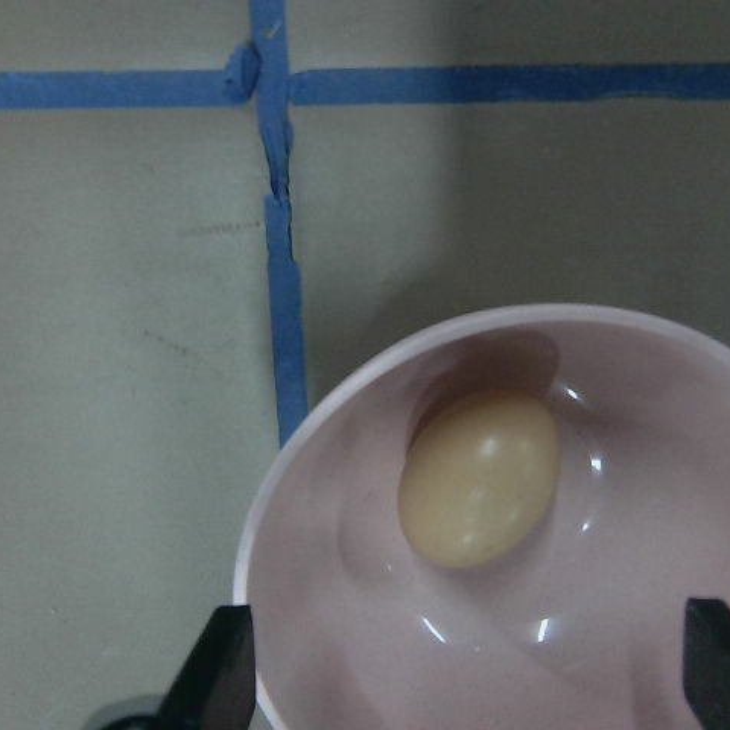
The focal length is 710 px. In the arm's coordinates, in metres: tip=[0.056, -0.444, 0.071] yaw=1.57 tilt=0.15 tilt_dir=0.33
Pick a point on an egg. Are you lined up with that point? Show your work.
Egg: pixel (476, 487)
Where the gripper would land: (447, 540)
Error right in the image ≈ 0.008 m
Error up in the image ≈ 0.015 m
Image right, in the arm's axes = (cos(yaw), sin(yaw)) = (cos(1.57), sin(1.57)) = (0.001, 1.000)
Image up, in the arm's axes = (-sin(yaw), cos(yaw)) = (-1.000, 0.001)
Move = error right × image right + error up × image up = 0.008 × (0.001, 1.000) + 0.015 × (-1.000, 0.001) = (-0.015, 0.008) m
Goal = tip + move = (0.056, -0.444) + (-0.015, 0.008) = (0.041, -0.436) m
Length of the move = √((-0.015)² + 0.008²) = 0.017 m
Lined up (within 0.02 m)? 0.017 < 0.02, so yes
